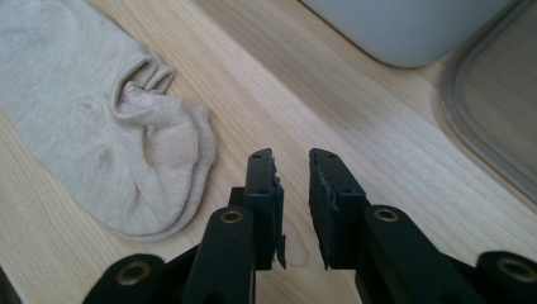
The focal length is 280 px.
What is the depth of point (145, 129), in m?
0.153
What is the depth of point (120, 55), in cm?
16.6
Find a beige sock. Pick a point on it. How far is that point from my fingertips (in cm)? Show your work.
Where the fingertips would meet: pixel (289, 168), depth: about 11.2 cm
Beige sock: pixel (107, 131), depth: about 15.6 cm
Ahead = object depth - fingertip depth = 15.6 - 11.2 = 4.4 cm
Right of the fingertips: about -10.0 cm
Down from the fingertips: about -1.8 cm
Total distance = sqrt(ahead^2 + right^2 + down^2) = sqrt(4.4^2 + (-10.0)^2 + (-1.8)^2) = 11.1 cm
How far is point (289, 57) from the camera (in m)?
0.159
